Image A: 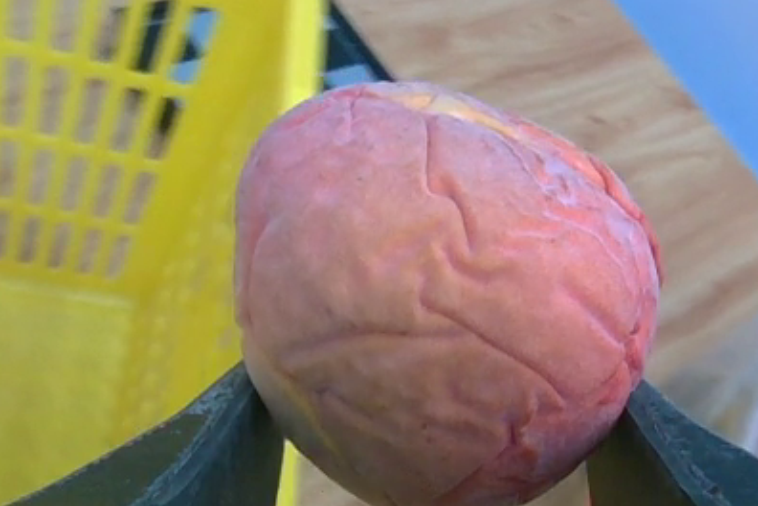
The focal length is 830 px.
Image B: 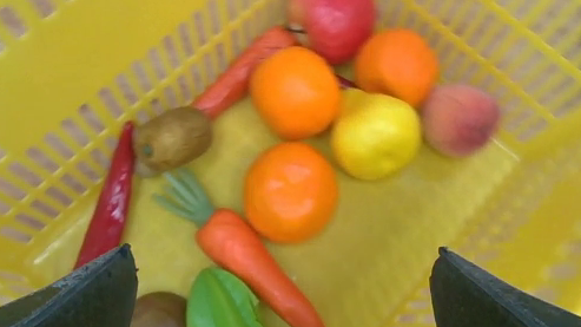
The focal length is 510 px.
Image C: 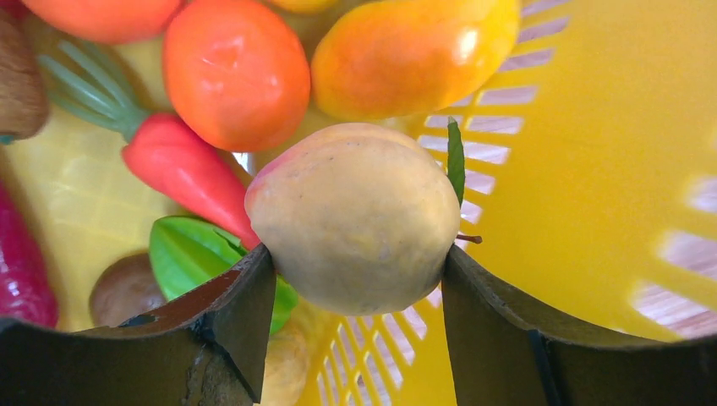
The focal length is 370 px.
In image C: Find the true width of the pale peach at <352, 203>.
6.7 cm
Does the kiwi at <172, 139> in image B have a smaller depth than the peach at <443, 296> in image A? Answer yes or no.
no
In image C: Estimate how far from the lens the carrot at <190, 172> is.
20.4 cm
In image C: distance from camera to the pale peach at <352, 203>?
11.4 cm
